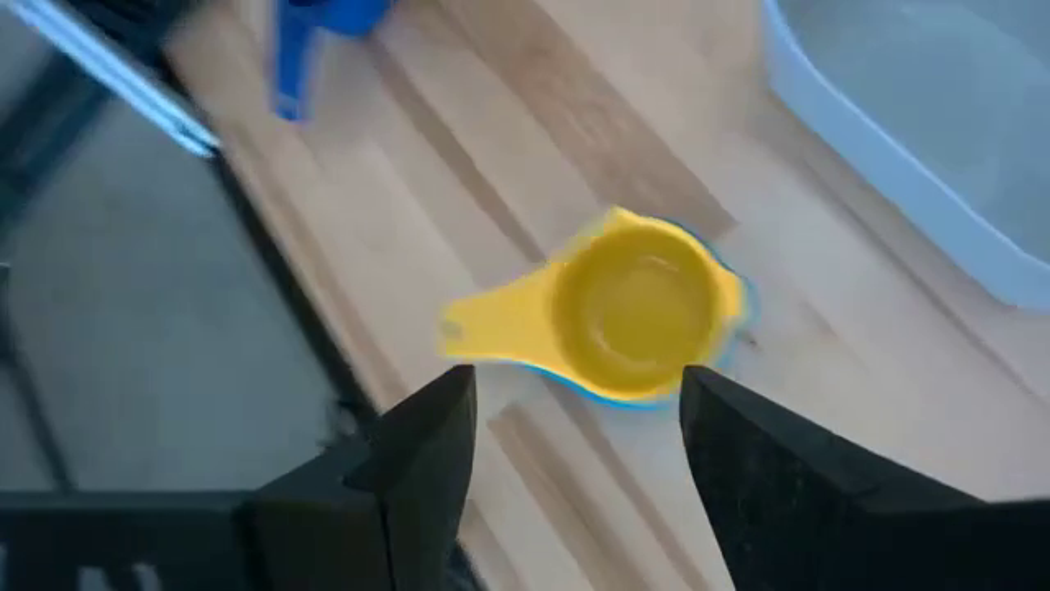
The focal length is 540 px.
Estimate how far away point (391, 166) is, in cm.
34.3
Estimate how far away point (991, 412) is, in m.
0.229
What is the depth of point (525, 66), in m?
0.318
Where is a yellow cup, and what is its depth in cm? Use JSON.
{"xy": [639, 312], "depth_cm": 26.1}
